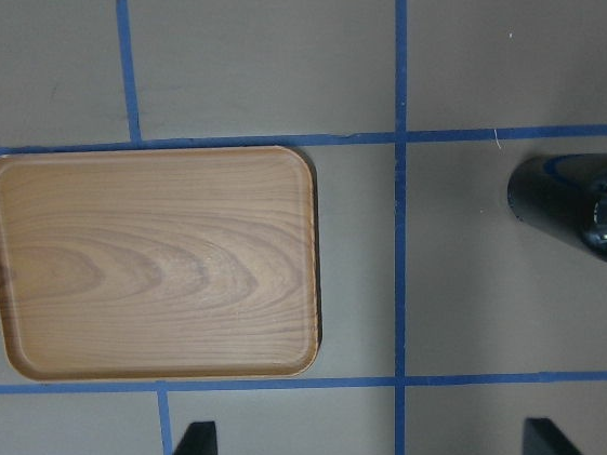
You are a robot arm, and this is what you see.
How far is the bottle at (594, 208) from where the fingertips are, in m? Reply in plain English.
The straight-line distance between the gripper tips and the bottle at (594, 208) is 0.233 meters.
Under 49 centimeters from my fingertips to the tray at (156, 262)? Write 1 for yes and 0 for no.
1
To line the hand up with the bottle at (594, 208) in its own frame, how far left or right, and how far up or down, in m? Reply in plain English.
In gripper coordinates, pointing the fingers straight at the bottle at (594, 208) calls for a shift of 0.154 meters right and 0.069 meters up.
